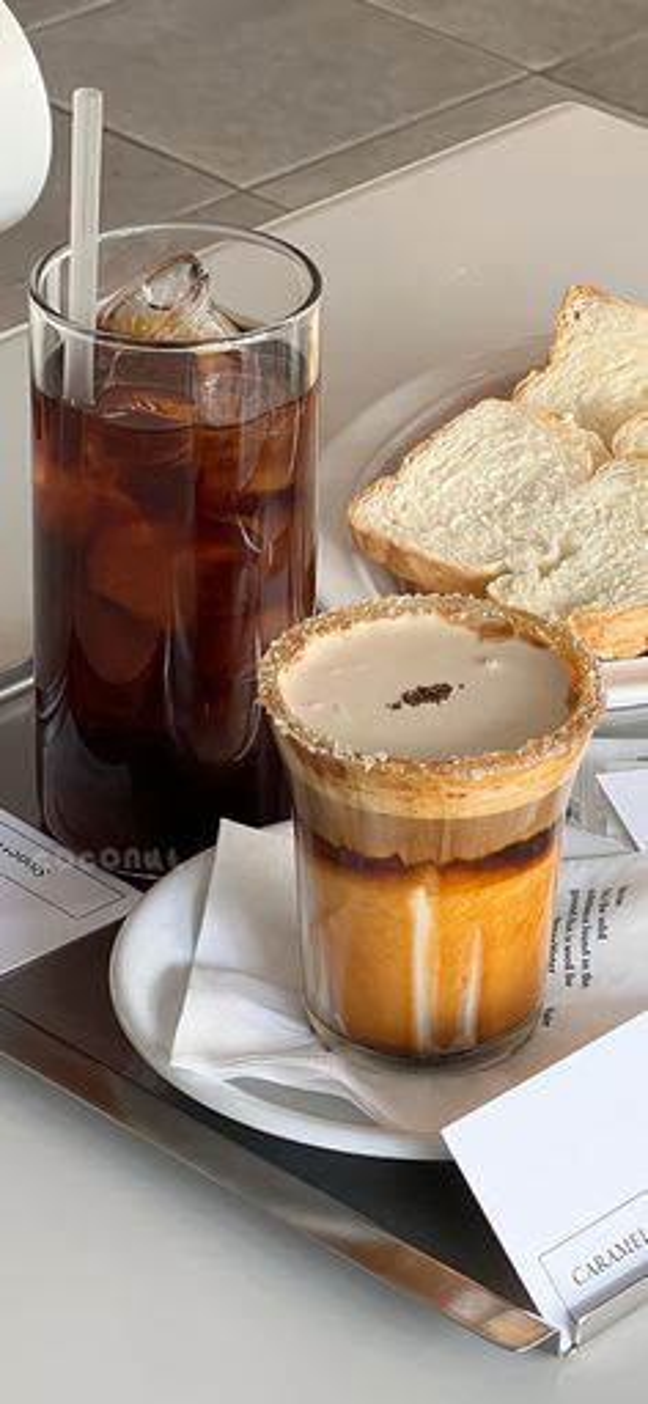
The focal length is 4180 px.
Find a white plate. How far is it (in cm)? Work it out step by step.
Location: (259, 1100)
Endpoints: (111, 963), (446, 1122)
Span in pixels = √((446 - 111)² + (1122 - 963)²) = 371 px
Physical span ≈ 8.3 cm
Depth = focal length × physical span / span in pixels = 4180 × 8.3 / 371 = 93.5 cm
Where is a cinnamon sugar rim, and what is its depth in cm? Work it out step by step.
Location: (457, 614)
Endpoints: (259, 677), (602, 691)
Span in pixels = √((602 - 259)² + (691 - 677)²) = 343 px
Physical span ≈ 7.5 cm
Depth = focal length × physical span / span in pixels = 4180 × 7.5 / 343 = 91.4 cm
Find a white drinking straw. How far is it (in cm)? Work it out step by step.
Location: (83, 237)
Endpoints: (78, 399), (89, 89)
Span in pixels = √((89 - 78)² + (399 - 89)²) = 310 px
Physical span ≈ 7.3 cm
Depth = focal length × physical span / span in pixels = 4180 × 7.3 / 310 = 98.4 cm
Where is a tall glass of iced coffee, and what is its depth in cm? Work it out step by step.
Location: (168, 534)
Endpoints: (141, 875), (196, 226)
Span in pixels = √((196 - 141)² + (875 - 226)²) = 651 px
Physical span ≈ 15.5 cm
Depth = focal length × physical span / span in pixels = 4180 × 15.5 / 651 = 99.5 cm
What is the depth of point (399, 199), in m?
1.400
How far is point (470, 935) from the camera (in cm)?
91.2
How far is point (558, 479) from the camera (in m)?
1.189
